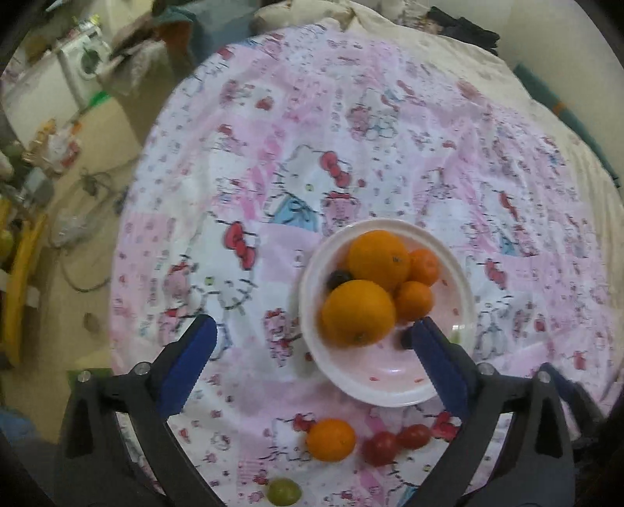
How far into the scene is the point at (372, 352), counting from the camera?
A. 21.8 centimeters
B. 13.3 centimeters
A.
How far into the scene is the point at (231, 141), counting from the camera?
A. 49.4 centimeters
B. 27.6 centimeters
B.
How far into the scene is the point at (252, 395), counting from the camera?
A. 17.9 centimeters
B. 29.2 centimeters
A.
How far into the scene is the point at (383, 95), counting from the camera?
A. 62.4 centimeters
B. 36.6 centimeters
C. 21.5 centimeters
B.
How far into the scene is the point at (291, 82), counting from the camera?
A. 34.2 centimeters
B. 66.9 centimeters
A.
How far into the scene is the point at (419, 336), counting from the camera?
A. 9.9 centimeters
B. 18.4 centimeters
A.
